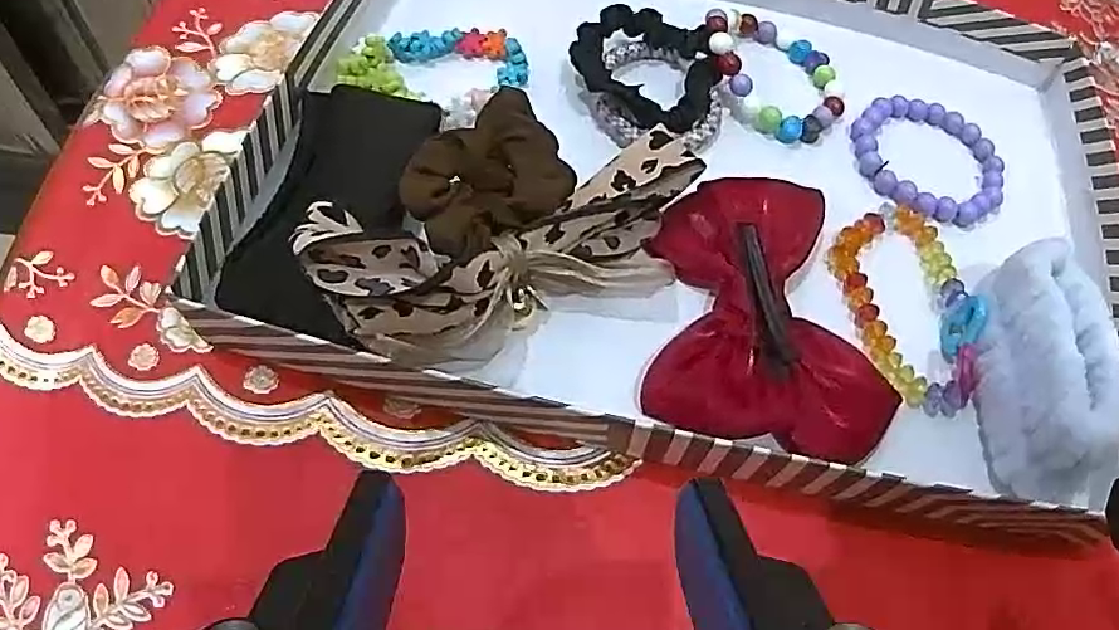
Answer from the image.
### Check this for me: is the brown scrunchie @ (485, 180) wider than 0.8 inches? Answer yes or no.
yes

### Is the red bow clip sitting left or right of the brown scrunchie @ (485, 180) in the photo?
right

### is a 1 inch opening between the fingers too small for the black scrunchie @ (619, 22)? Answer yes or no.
yes

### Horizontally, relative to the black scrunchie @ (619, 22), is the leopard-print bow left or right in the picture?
left

